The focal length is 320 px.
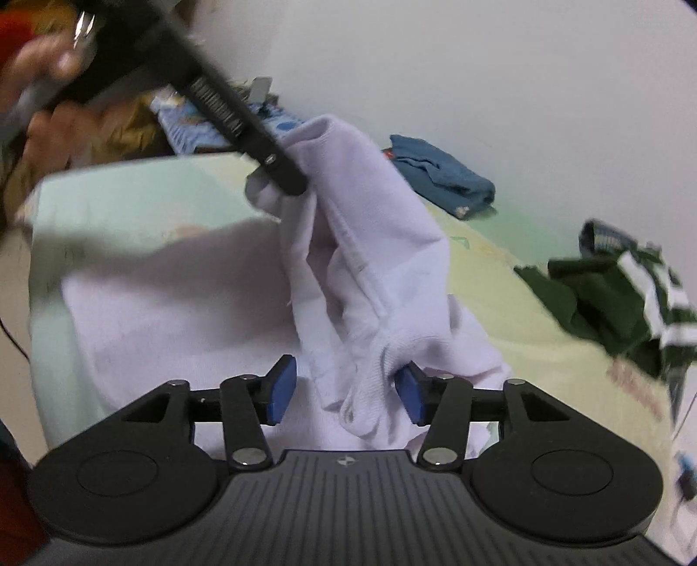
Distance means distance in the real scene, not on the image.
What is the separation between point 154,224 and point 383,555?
0.322m

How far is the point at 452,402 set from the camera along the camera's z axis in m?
0.076

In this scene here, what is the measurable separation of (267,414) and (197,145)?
2.033 ft

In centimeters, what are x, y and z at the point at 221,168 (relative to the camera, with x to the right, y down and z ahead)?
(-18.0, -16.2, 42.1)

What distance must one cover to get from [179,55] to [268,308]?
0.534ft

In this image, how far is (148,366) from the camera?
15.5 cm

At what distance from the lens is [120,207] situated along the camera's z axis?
0.278 metres

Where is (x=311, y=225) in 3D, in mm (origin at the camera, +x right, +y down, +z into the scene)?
(-20, -33, 188)

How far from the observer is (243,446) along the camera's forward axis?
2.27 inches

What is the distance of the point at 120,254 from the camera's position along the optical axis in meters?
0.224

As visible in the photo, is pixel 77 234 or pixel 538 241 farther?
pixel 538 241

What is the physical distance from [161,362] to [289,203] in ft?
0.414

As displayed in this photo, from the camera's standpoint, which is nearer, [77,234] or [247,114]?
[247,114]

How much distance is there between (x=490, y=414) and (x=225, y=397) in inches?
2.85

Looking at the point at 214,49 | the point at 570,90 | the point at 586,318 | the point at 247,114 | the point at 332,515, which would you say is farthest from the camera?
the point at 214,49

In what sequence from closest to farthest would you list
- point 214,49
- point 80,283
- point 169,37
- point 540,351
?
point 169,37 → point 80,283 → point 540,351 → point 214,49

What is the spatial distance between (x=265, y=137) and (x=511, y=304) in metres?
0.321

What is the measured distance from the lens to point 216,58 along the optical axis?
125.6 cm

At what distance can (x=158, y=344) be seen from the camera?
0.167 m

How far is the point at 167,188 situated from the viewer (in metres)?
0.334

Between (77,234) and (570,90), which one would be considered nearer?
(77,234)

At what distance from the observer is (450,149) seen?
0.718 metres

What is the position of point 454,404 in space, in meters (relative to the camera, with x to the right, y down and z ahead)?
(0.027, 0.032, 0.075)
